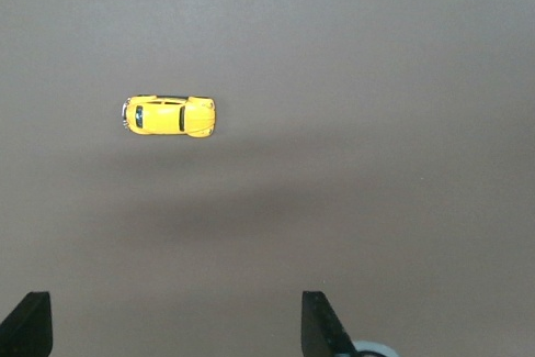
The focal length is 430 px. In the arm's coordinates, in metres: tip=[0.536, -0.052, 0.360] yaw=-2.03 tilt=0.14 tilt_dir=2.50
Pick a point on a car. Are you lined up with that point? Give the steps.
Car: pixel (147, 113)
Spot straight below the gripper: (203, 128)
Gap right in the picture ≈ -0.063 m
Gap up in the picture ≈ 0.020 m
Picture right, in the arm's axes = (cos(yaw), sin(yaw)) = (cos(-2.03), sin(-2.03)) = (-0.443, -0.896)
Picture up, in the arm's axes = (-sin(yaw), cos(yaw)) = (0.896, -0.443)
Move = gap right × picture right + gap up × picture up = -0.063 × (-0.443, -0.896) + 0.020 × (0.896, -0.443) = (0.046, 0.048) m
New position = tip + move = (0.536, -0.052) + (0.046, 0.048) = (0.582, -0.004) m
Distance to move = √(0.046² + 0.048²) = 0.066 m
Lined up (within 0.02 m)? 0.066 ≥ 0.02, so no
